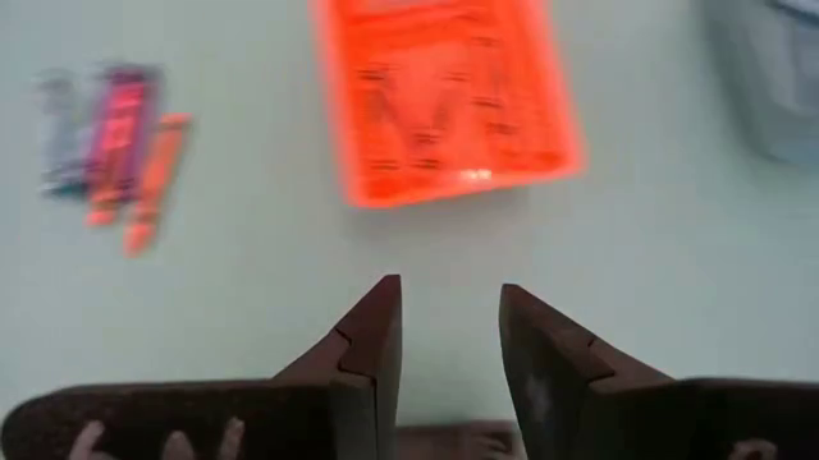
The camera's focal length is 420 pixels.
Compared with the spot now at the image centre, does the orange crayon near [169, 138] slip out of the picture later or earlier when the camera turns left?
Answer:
later
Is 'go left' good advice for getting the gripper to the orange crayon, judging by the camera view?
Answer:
yes
